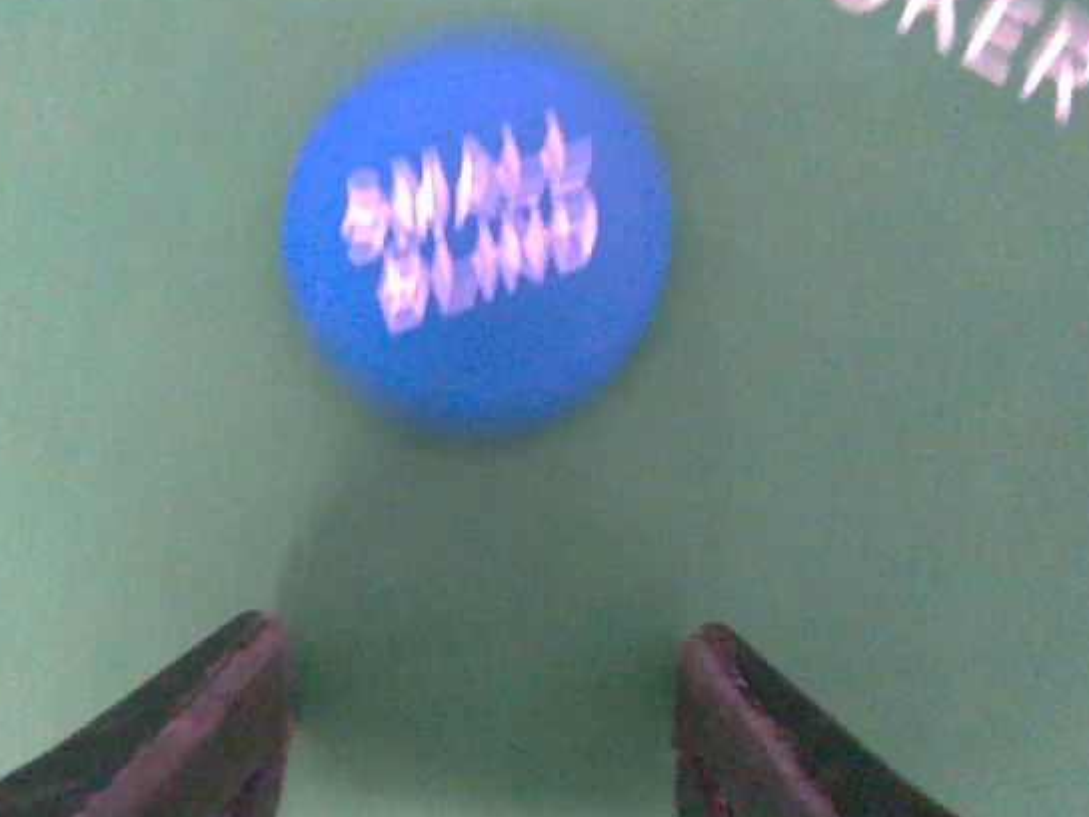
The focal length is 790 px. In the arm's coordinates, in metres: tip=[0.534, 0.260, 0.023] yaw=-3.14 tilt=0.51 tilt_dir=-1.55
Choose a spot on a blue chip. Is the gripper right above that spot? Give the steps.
Blue chip: pixel (476, 240)
Where the gripper would land: (489, 657)
Offset right in the image ≈ -0.001 m
Offset up in the image ≈ 0.050 m
Image right, in the arm's axes = (cos(yaw), sin(yaw)) = (cos(-3.14), sin(-3.14)) = (-1.000, -0.002)
Image up, in the arm's axes = (-sin(yaw), cos(yaw)) = (0.002, -1.000)
Move = offset right × image right + offset up × image up = -0.001 × (-1.000, -0.002) + 0.050 × (0.002, -1.000) = (0.001, -0.050) m
Target = tip + move = (0.534, 0.260) + (0.001, -0.050) = (0.535, 0.210) m
Distance to move = √(0.001² + (-0.050)²) = 0.050 m
Lined up (within 0.02 m)? 0.050 ≥ 0.02, so no
